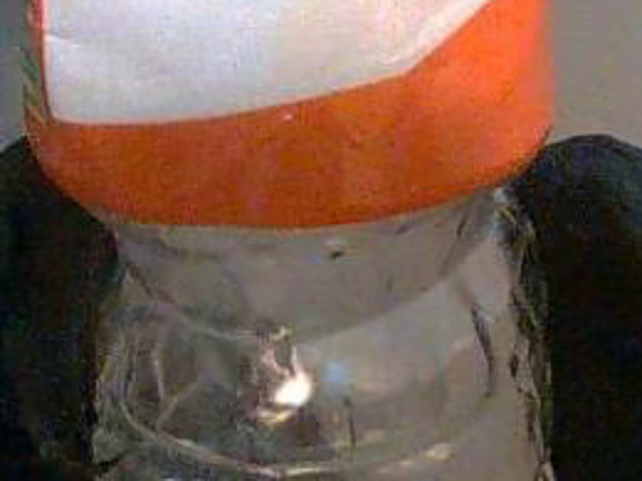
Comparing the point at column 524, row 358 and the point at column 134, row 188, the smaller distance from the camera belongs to the point at column 134, row 188.
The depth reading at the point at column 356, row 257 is 0.07m.
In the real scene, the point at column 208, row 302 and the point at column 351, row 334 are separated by 0.01m, point to point.
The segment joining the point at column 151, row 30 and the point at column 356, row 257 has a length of 0.02m.
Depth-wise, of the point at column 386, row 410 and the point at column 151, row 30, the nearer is the point at column 151, row 30.
